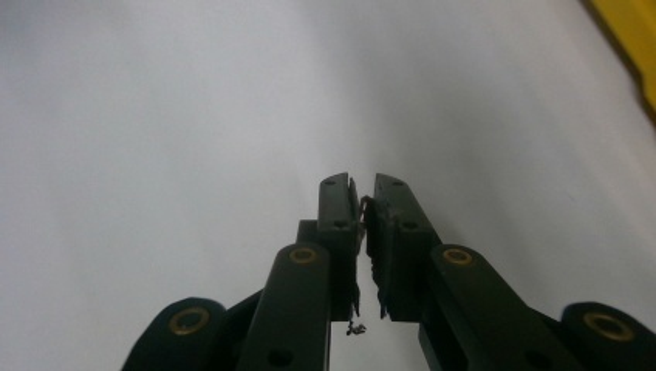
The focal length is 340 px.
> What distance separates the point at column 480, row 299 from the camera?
about 2.3 inches
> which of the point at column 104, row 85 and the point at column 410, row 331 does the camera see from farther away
the point at column 104, row 85
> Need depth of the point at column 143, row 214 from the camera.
about 6.8 inches
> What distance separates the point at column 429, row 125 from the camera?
about 6.7 inches
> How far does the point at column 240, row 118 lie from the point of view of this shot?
about 6.9 inches
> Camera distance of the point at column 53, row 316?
about 6.6 inches
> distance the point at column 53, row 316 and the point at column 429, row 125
about 8.3 inches
